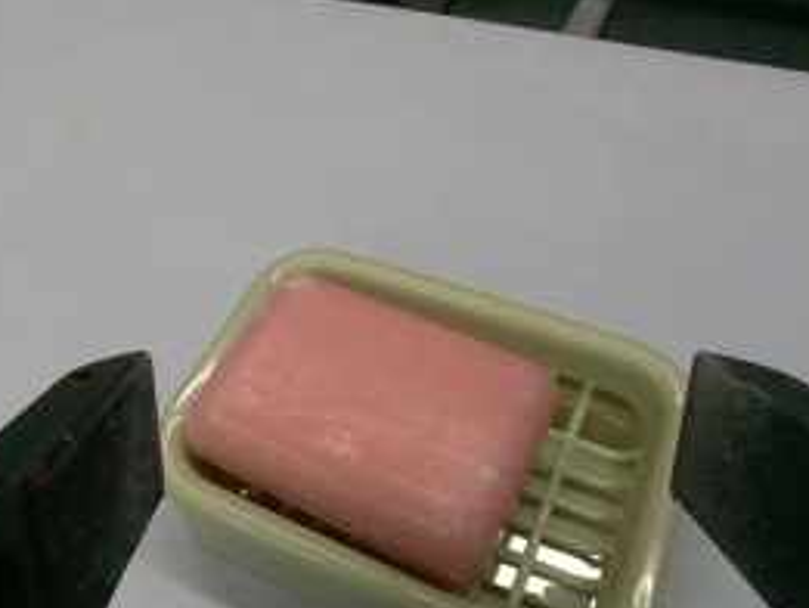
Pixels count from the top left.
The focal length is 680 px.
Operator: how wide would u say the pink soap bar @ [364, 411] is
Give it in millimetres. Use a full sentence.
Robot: A gripper closing on the pink soap bar @ [364, 411] needs an opening of about 51 millimetres.
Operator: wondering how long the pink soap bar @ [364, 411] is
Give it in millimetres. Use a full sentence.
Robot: A ruler laid along the pink soap bar @ [364, 411] would read about 75 millimetres.
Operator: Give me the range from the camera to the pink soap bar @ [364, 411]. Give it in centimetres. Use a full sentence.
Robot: The camera is separated from the pink soap bar @ [364, 411] by 15.2 centimetres.
